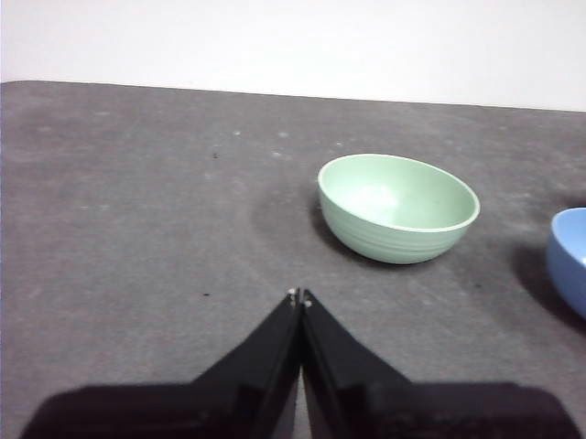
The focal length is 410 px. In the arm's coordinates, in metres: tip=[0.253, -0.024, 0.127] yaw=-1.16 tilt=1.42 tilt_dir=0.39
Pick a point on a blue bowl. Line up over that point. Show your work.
Blue bowl: at (560, 255)
Where the gripper would land: below the image
Gap right in the image ~ 0.200 m
Gap up in the image ~ 0.152 m
Image right, in the arm's axes = (cos(yaw), sin(yaw)) = (cos(-1.16), sin(-1.16)) = (0.399, -0.917)
Image up, in the arm's axes = (-sin(yaw), cos(yaw)) = (0.917, 0.399)
Move = gap right * image right + gap up * image up = 0.200 * (0.399, -0.917) + 0.152 * (0.917, 0.399) = (0.219, -0.123) m
New position = tip + move = (0.253, -0.024) + (0.219, -0.123) = (0.472, -0.147) m
Length of the move = sqrt(0.219**2 + (-0.123)**2) = 0.251 m
Already lined up (within 0.02 m)? 0.251 >= 0.02, so no
